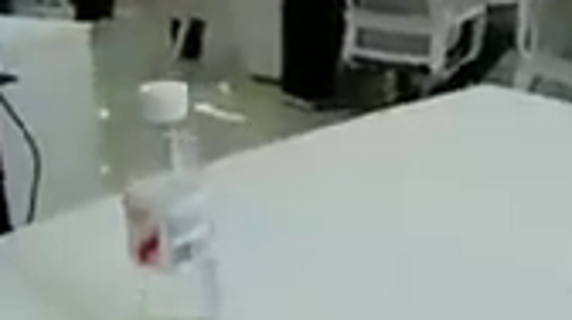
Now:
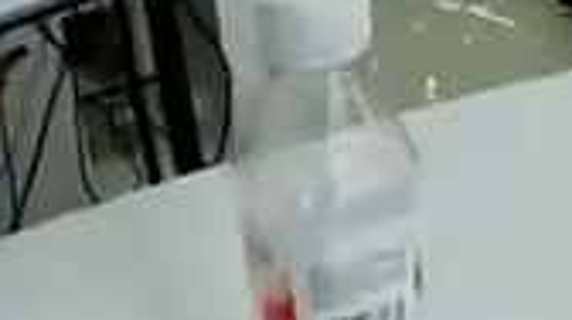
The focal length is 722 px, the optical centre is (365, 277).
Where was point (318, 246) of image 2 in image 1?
[171, 204]
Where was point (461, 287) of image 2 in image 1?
[229, 264]
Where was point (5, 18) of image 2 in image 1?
out of view
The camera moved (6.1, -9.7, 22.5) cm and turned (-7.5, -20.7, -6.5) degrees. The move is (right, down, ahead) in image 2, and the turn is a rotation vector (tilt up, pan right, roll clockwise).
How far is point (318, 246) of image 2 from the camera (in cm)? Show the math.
Match in image 1: (171, 204)
Lens distortion: small
With the camera's turn undone = (171, 204) rotated by (7.5, 20.7, 6.5) degrees = (450, 103)
Shift in y = 103 - 246 = -143 px
Pixels from centre = 103 - 277 = -174 px
Depth = (focal length · move down - pixels from centre · move ahead) / shift = (722 · (-9.7) - (-174) · 22.5) / (-143) = (-7003.4 - (-3915)) / (-143) = -3088.4 / (-143) = 21.6 cm
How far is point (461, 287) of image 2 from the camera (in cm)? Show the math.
Match in image 1: (229, 264)
Lens distortion: small
With the camera's turn undone = (229, 264) rotated by (7.5, 20.7, 6.5) degrees = (500, 167)
Shift in y = 167 - 287 = -120 px
Pixels from centre = 167 - 277 = -110 px
Depth = (focal length · move down - pixels from centre · move ahead) / shift = (722 · (-9.7) - (-110) · 22.5) / (-120) = (-7003.4 - (-2475)) / (-120) = -4528.4 / (-120) = 37.7 cm
